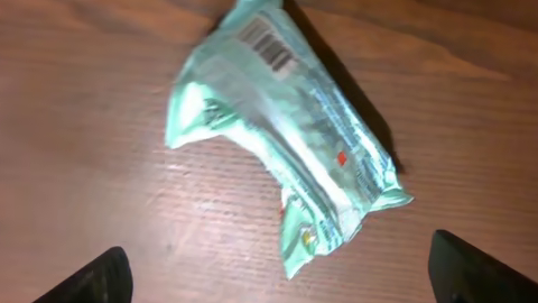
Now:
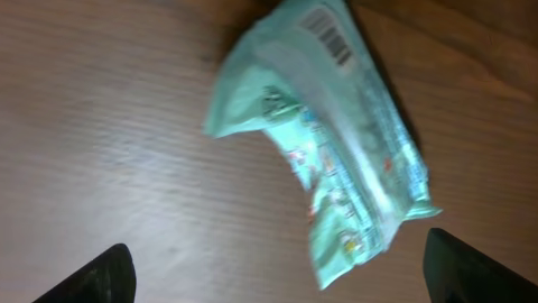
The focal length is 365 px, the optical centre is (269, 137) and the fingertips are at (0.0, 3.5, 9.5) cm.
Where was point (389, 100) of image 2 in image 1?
[341, 95]
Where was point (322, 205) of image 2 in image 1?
[287, 201]
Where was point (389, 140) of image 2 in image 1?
[344, 135]
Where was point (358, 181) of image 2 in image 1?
[308, 177]
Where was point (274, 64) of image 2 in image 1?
[208, 79]
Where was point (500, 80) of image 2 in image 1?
[466, 60]
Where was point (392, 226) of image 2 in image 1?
[352, 217]
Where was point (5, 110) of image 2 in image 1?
[14, 139]
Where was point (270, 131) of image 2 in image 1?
[229, 136]
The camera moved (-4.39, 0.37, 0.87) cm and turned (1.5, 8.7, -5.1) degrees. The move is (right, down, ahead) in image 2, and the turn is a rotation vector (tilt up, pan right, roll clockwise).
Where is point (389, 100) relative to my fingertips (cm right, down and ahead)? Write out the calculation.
Same point in image 1: (341, 95)
Lens distortion: small
Without the rotation = (341, 95) rotated by (-1.5, -8.7, 5.1) degrees = (288, 109)
Parallax in x = 288 - 389 = -101 px
Pixels from centre = 288 - 269 = 19 px
Depth = (focal length × move right - pixels from centre × move ahead) / parallax = (365 × (-4.39) - 19 × 0.87) / (-101) = (-1602.35 - 16.53) / (-101) = -1618.88 / (-101) = 16.0 cm
Right of the camera = (x - centre x) × depth / focal length = (389 - 269) × 16.0 / 365 = 5.3 cm
Down from the camera = (y - centre y) × depth / focal length = (100 - 137) × 16.0 / 365 = -1.6 cm
Offset = (right, down, depth) - fingertips = (5.3, -1.6, 16.0) - (0.0, 3.5, 9.5) = (5.3, -5.1, 6.5) cm
Would closing now pinch that exact spot? no
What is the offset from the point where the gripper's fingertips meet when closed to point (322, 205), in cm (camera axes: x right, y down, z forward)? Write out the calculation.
Same point in image 1: (287, 201)
Lens distortion: small
Without the rotation = (287, 201) rotated by (-1.5, -8.7, 5.1) degrees = (225, 210)
Parallax in x = 225 - 322 = -97 px
Pixels from centre = 225 - 269 = -44 px
Depth = (focal length × move right - pixels from centre × move ahead) / parallax = (365 × (-4.39) - (-44) × 0.87) / (-97) = (-1602.35 - (-38.28)) / (-97) = -1564.07 / (-97) = 16.1 cm
Right of the camera = (x - centre x) × depth / focal length = (322 - 269) × 16.1 / 365 = 2.3 cm
Down from the camera = (y - centre y) × depth / focal length = (205 - 137) × 16.1 / 365 = 3.0 cm
Offset = (right, down, depth) - fingertips = (2.3, 3.0, 16.1) - (0.0, 3.5, 9.5) = (2.3, -0.5, 6.6) cm
Would closing now pinch that exact spot? no
